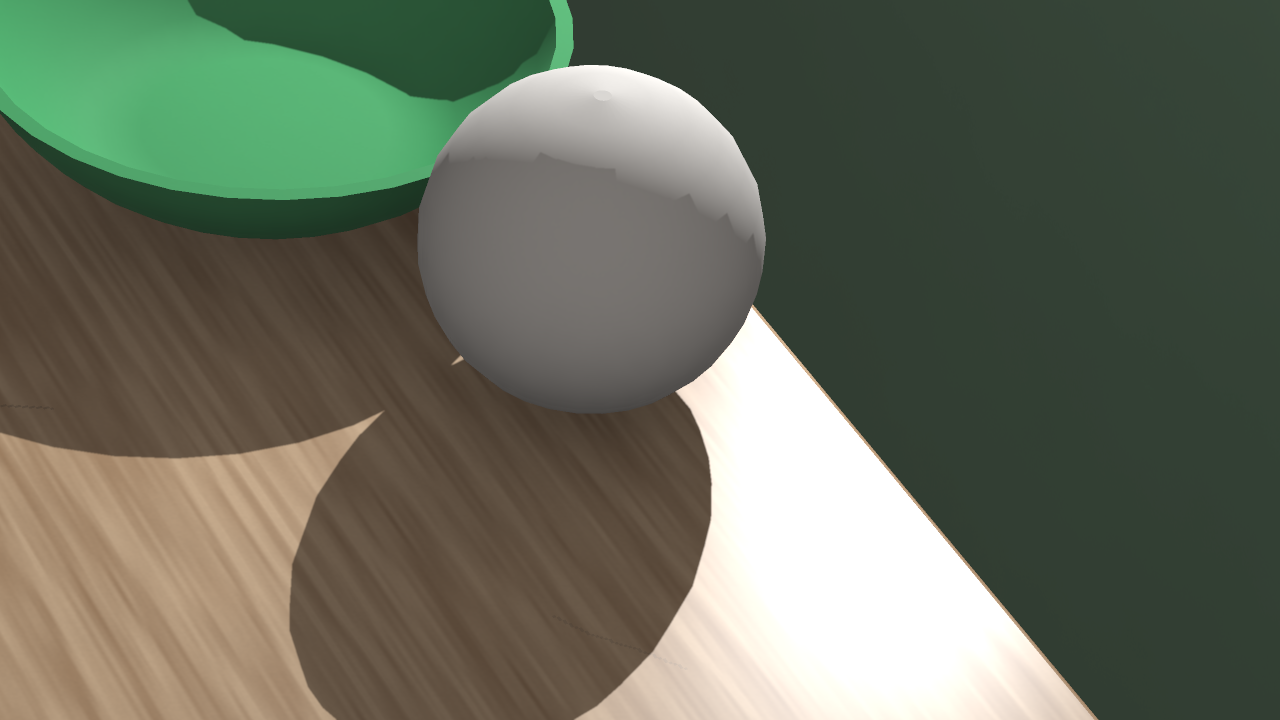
Question: Checking: how far is the ball near (591, 239) from the bowl near (263, 100)?
A. 0.17 meters
B. 0.12 meters
Answer: B

Question: Checking: how far is point (1128, 278) from point (586, 54)?
A. 0.58 meters
B. 0.34 meters
Answer: B

Question: Checking: how far is point (634, 111) from point (403, 95)?
A. 0.19 meters
B. 0.10 meters
Answer: B

Question: Checking: how far is point (545, 107) from point (325, 191)?
A. 0.05 meters
B. 0.08 meters
C. 0.03 meters
D. 0.15 meters
Answer: A

